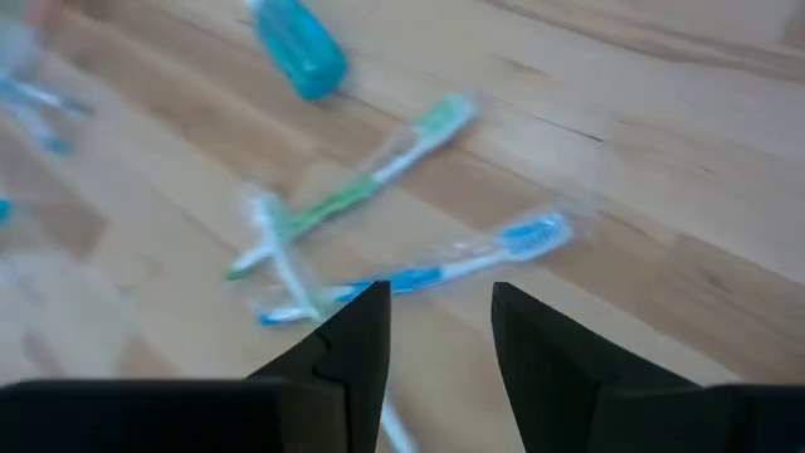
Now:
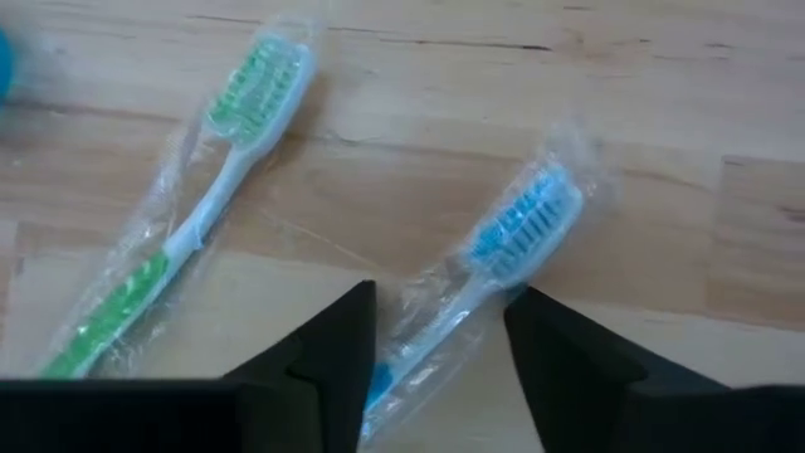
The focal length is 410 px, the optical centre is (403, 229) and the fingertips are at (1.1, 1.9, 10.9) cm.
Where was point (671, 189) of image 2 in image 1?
[641, 238]
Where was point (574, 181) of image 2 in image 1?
[566, 223]
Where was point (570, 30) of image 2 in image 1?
[616, 132]
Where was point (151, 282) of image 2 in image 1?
[363, 189]
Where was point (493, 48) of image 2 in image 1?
[572, 132]
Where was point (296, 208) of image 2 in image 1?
[438, 179]
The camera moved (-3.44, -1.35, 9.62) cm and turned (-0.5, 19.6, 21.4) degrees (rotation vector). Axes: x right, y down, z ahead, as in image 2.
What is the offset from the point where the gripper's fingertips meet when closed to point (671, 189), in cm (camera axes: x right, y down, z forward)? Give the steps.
In image 1: (641, 238)
Lens distortion: small
With the camera's turn undone = (641, 238) rotated by (0.5, -19.6, -21.4) degrees = (470, 181)
Parallax in x = 470 − 671 = -201 px
Pixels from centre = 470 − 403 = 67 px
Depth = (focal length × move right − pixels from centre × move ahead) ÷ parallax = (410 × (-3.44) − 67 × 9.62) ÷ (-201) = (-1410.4 − 644.54) ÷ (-201) = -2054.94 ÷ (-201) = 10.2 cm
Right of the camera = (x − centre x) × depth ÷ focal length = (671 − 403) × 10.2 ÷ 410 = 6.7 cm
Down from the camera = (y − centre y) × depth ÷ focal length = (189 − 229) × 10.2 ÷ 410 = -1.0 cm
Offset = (right, down, depth) − fingertips = (6.7, -1.0, 10.2) − (1.1, 1.9, 10.9) = (5.6, -2.9, -0.7) cm
Between the fingers? no
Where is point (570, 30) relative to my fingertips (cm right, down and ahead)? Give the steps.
In image 1: (616, 132)
Lens distortion: small
With the camera's turn undone = (616, 132) rotated by (0.5, -19.6, -21.4) degrees = (418, 97)
Parallax in x = 418 − 570 = -152 px
Pixels from centre = 418 − 403 = 15 px
Depth = (focal length × move right − pixels from centre × move ahead) ÷ parallax = (410 × (-3.44) − 15 × 9.62) ÷ (-152) = (-1410.4 − 144.3) ÷ (-152) = -1554.7 ÷ (-152) = 10.2 cm
Right of the camera = (x − centre x) × depth ÷ focal length = (570 − 403) × 10.2 ÷ 410 = 4.2 cm
Down from the camera = (y − centre y) × depth ÷ focal length = (30 − 229) × 10.2 ÷ 410 = -5.0 cm
Offset = (right, down, depth) − fingertips = (4.2, -5.0, 10.2) − (1.1, 1.9, 10.9) = (3.1, -6.9, -0.7) cm
Between the fingers? no
